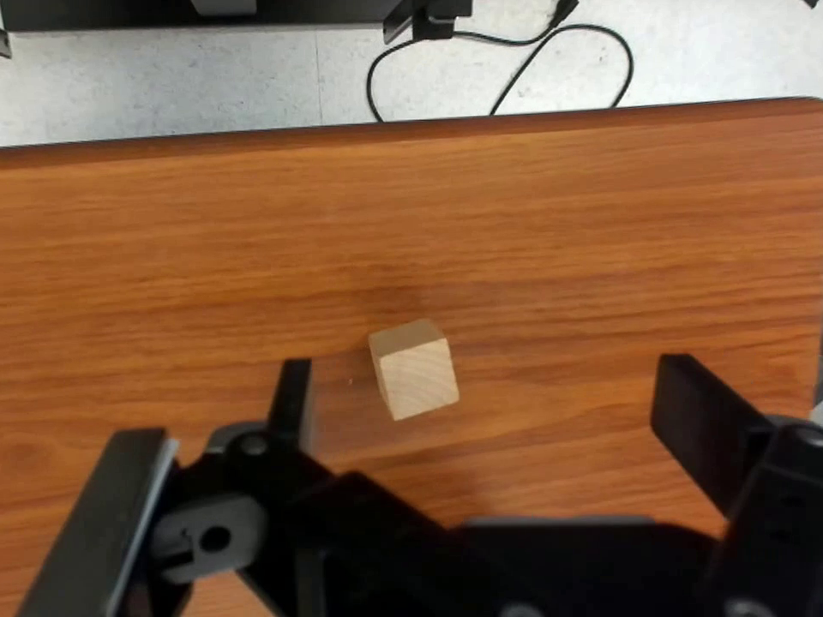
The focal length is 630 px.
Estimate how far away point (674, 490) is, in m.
0.33
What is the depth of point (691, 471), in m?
0.14
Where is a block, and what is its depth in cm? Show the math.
Position in the image: (409, 348)
Endpoints: (402, 325), (426, 410)
Apparent span = √((426 − 402)² + (410 − 325)²) = 88 px
Physical span ≈ 3.2 cm
Depth = focal length × physical span / apparent span = 630 × 3.2 / 88 = 22.9 cm
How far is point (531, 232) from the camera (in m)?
0.28
